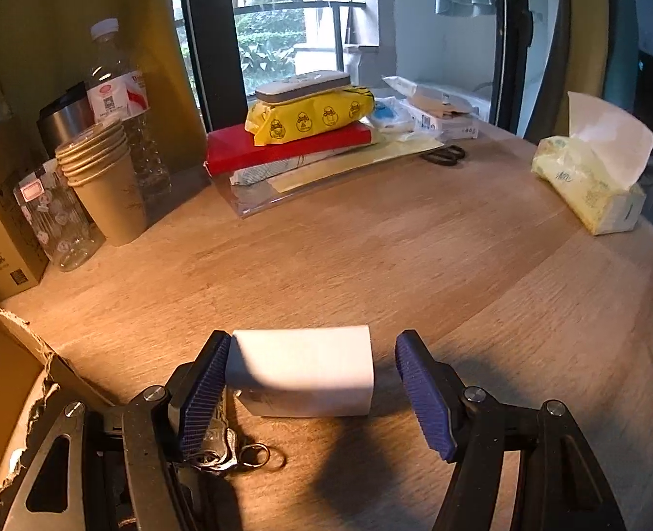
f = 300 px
For the spot at (408, 323) versus the table at (367, 268), closer to the camera is the spot at (408, 323).
The distance from the camera to the spot at (272, 420) comes out to 130 millimeters.
Of the spot at (424, 84) and the spot at (511, 275), the shallower in depth is the spot at (511, 275).
As the crow flies, the spot at (424, 84) to the table at (367, 268) is 2333 millimeters.
Seen from the camera, the spot at (486, 59) lies further off than the spot at (129, 157) by about 1254 millimeters.
Seen from the camera, the spot at (412, 421) lies at a depth of 125 millimeters.
